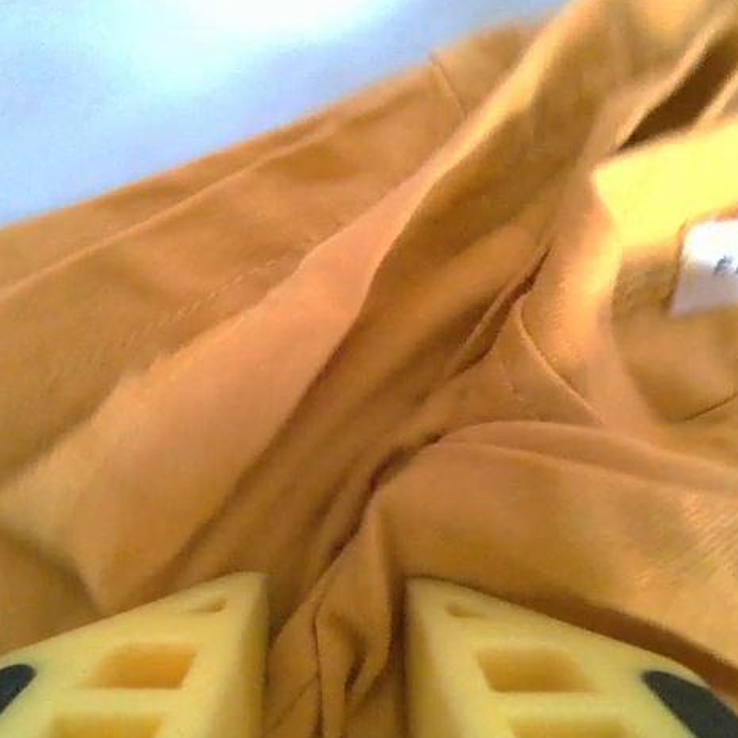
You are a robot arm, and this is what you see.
1. To point the jaws dead-on at the white neck label at (735, 261), how much should they move horizontally and vertically in the gripper frame? [centimetres]
right 6.1 cm and up 4.6 cm
2. Looking through the wrist camera, do I go up or down to face the cloth at (354, 353) head-on?
up
3. Give me the depth of the white neck label at (735, 261). [centimetres]
9.6 cm
